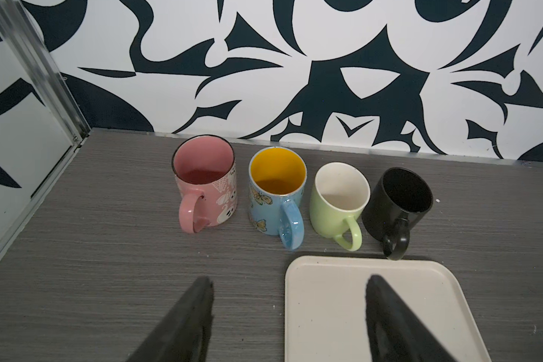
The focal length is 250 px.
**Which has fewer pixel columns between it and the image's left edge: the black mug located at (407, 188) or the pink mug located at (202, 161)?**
the pink mug

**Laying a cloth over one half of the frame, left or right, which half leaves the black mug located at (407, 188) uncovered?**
left

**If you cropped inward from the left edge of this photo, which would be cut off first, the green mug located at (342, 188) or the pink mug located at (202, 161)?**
the pink mug

